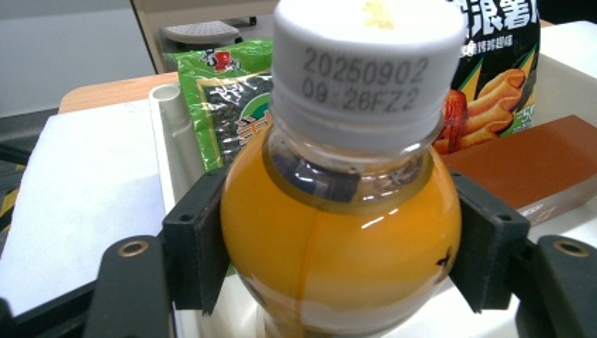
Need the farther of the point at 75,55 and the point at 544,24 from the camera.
The point at 75,55.
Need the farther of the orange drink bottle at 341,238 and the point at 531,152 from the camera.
The point at 531,152.
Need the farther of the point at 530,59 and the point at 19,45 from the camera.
The point at 19,45.
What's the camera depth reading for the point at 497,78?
188 millimeters.
